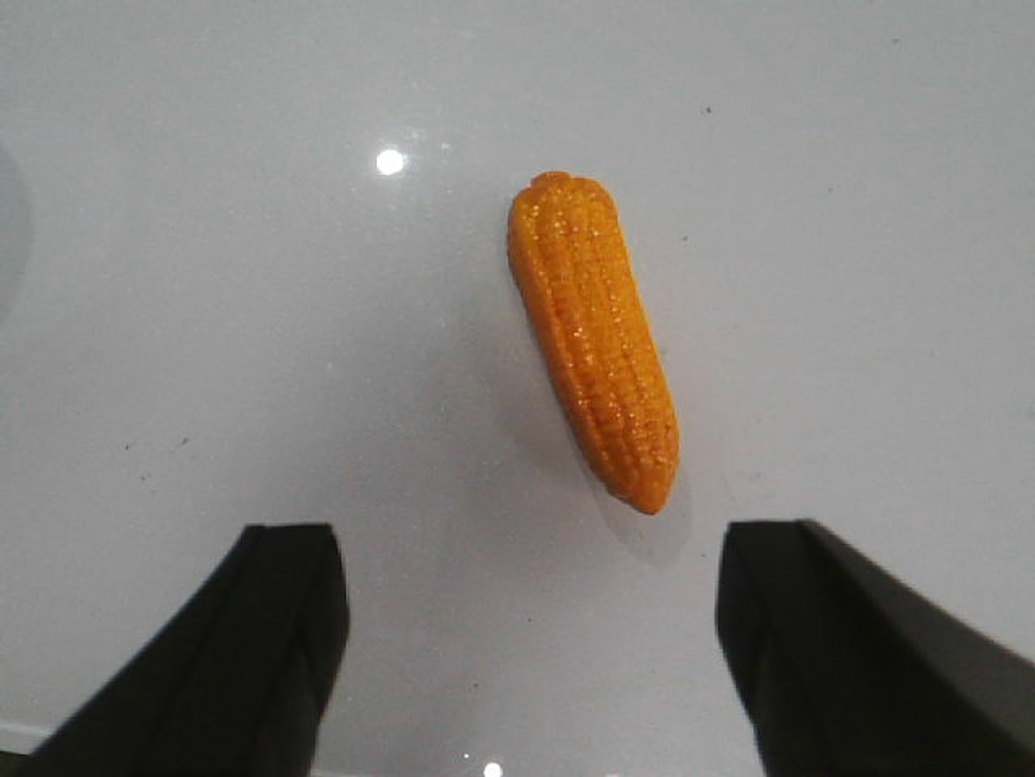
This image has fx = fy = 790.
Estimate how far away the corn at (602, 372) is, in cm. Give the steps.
True size ~ 13.6 cm
Edges: (544, 174), (644, 512)
Apparent size = sqrt((644 - 544)**2 + (512 - 174)**2) = 352 px
Depth = focal length * true size / apparent size = 790 * 13.6 / 352 = 30.5 cm
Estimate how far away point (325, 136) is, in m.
0.367
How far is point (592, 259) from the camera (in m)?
0.300
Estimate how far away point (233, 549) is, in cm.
9.7
